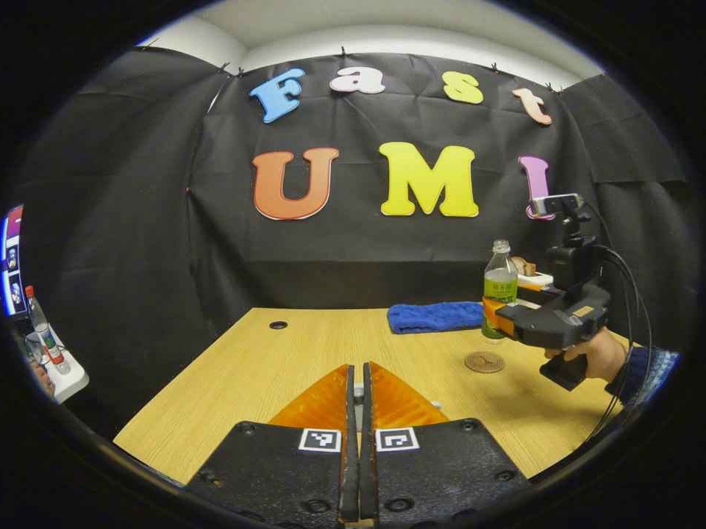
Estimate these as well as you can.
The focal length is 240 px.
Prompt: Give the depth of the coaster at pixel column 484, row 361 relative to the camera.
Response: approx. 390 millimeters

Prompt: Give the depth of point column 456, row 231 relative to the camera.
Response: approx. 720 millimeters

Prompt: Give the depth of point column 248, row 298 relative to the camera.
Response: approx. 773 millimeters

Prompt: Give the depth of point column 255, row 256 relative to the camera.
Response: approx. 743 millimeters

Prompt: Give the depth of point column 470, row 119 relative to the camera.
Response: approx. 677 millimeters

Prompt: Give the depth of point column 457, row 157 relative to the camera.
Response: approx. 697 millimeters

